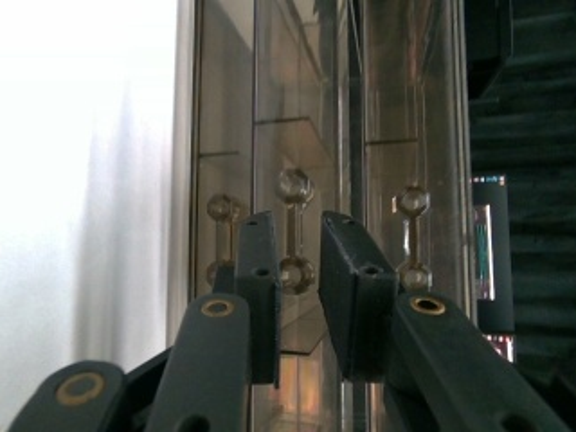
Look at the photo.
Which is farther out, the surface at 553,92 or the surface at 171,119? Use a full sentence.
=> Between the surface at 553,92 and the surface at 171,119, the more distant from the lens is the surface at 553,92.
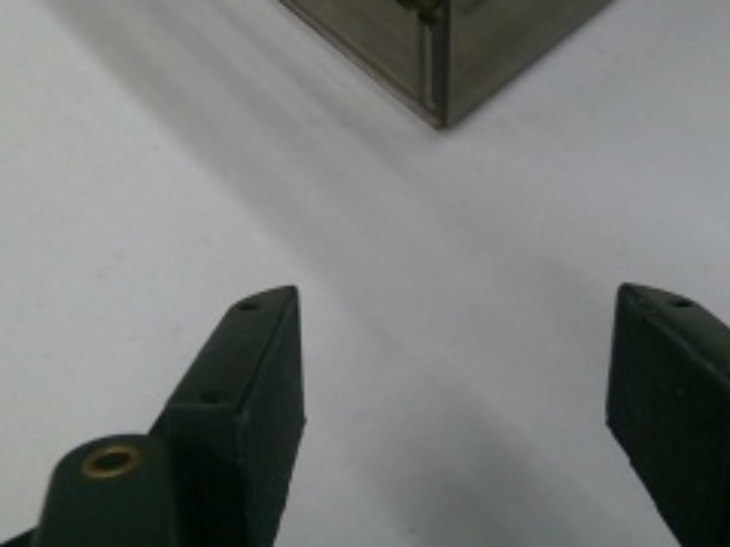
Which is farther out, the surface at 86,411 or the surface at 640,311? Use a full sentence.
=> Between the surface at 86,411 and the surface at 640,311, the more distant from the lens is the surface at 86,411.
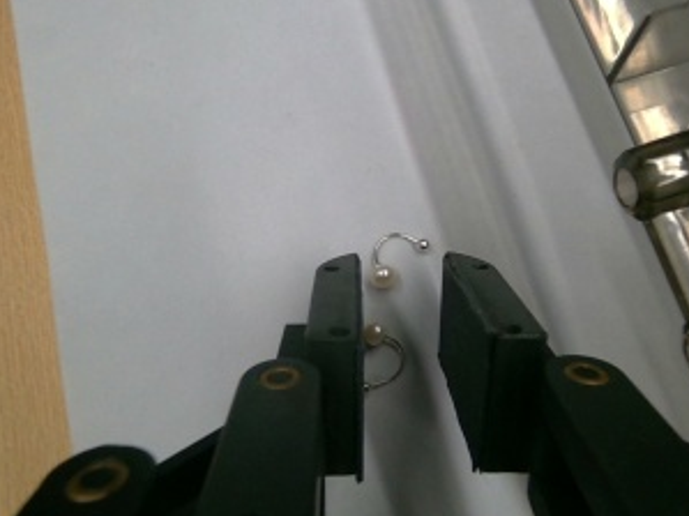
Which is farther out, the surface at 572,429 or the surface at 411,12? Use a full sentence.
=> Between the surface at 572,429 and the surface at 411,12, the more distant from the lens is the surface at 411,12.
